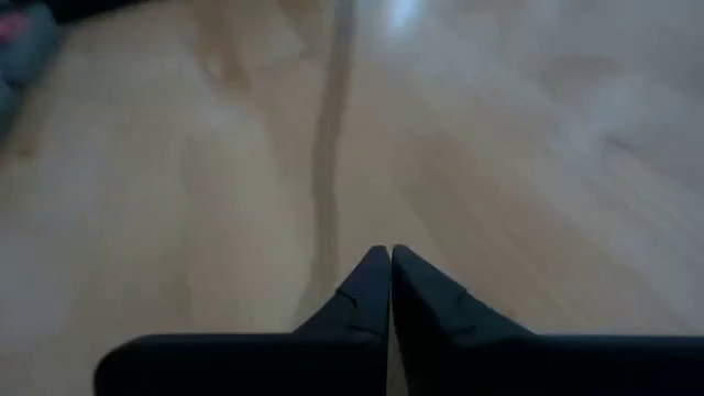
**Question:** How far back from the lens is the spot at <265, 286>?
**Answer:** about 4.9 in

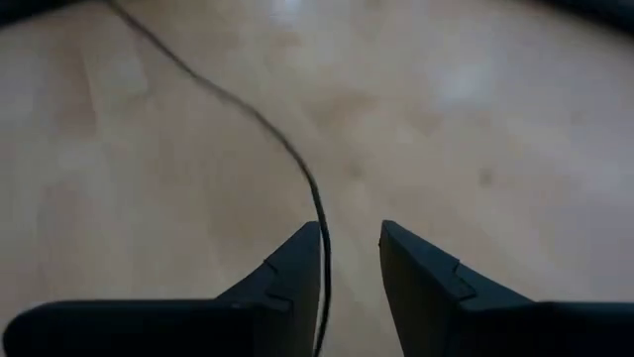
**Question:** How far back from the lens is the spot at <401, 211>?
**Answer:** about 6.5 in

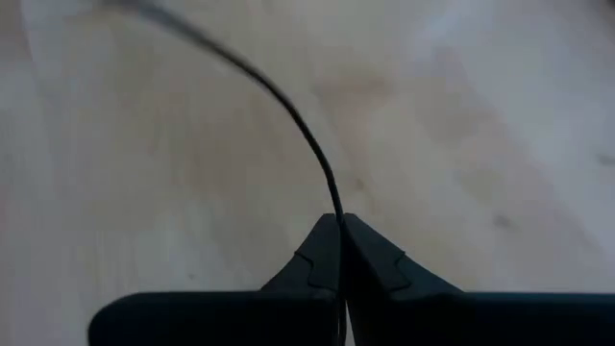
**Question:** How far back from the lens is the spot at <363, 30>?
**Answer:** about 7.2 in

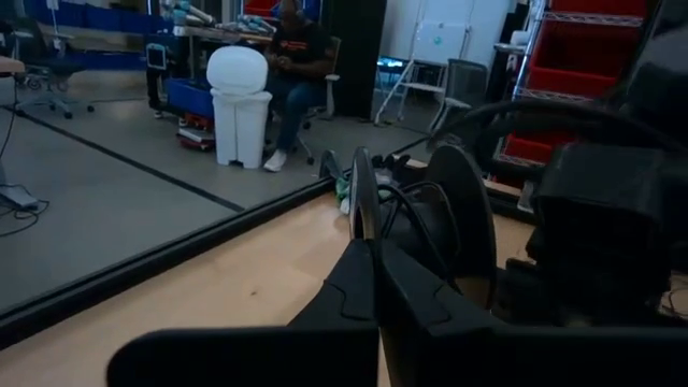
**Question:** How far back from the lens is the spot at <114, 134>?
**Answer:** about 126.2 in

